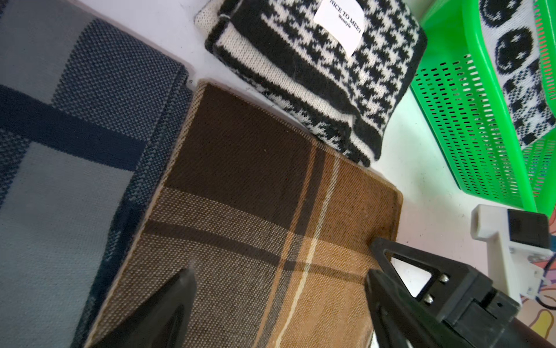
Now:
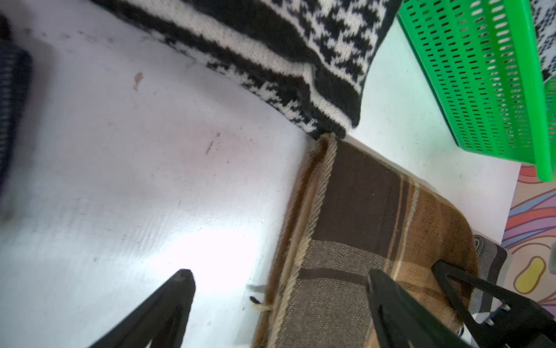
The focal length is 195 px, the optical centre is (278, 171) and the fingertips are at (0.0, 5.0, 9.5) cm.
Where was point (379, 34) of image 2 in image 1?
[397, 98]
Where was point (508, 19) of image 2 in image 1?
[488, 97]
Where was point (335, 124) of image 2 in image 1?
[364, 156]
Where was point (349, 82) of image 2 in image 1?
[375, 128]
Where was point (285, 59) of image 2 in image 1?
[338, 111]
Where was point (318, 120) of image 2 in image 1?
[352, 152]
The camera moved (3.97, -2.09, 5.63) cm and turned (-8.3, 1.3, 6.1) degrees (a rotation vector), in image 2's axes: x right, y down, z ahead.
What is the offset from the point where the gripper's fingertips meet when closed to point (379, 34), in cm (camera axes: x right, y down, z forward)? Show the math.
In image 1: (397, 98)
Lens distortion: small
Without the rotation = (397, 98) rotated by (8.3, -1.3, -6.1) degrees = (389, 52)
Disparity in y = 52 - 34 = 18 px
Pixels from centre = 52 - 171 = -119 px
Depth = (focal length * move down - pixels from centre * move ahead) / disparity = (195 * (-2.09) - (-119) * 5.63) / 18 = (-407.55 - (-669.97)) / 18 = 262.42 / 18 = 14.6 cm
Right of the camera: about 7.6 cm
Down from the camera: about -9.6 cm
From the fingertips = (right, down, depth) - fingertips = (7.6, -9.6, 14.6) - (0.0, 5.0, 9.5) = (7.6, -14.6, 5.1) cm
If I closed now, would that point be between the fingertips? no
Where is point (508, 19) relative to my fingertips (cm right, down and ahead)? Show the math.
In image 1: (488, 97)
Lens distortion: small
Without the rotation = (488, 97) rotated by (8.3, -1.3, -6.1) degrees = (483, 41)
Disparity in x = 483 - 508 = -25 px
Pixels from centre = 483 - 278 = 205 px
Depth = (focal length * move right - pixels from centre * move ahead) / disparity = (195 * 3.97 - 205 * 5.63) / (-25) = (774.15 - 1154.15) / (-25) = -380 / (-25) = 15.2 cm
Right of the camera: about 18.0 cm
Down from the camera: about -11.1 cm
From the fingertips = (right, down, depth) - fingertips = (18.0, -11.1, 15.2) - (0.0, 5.0, 9.5) = (18.0, -16.1, 5.7) cm
If I closed now, would that point be between the fingertips? no
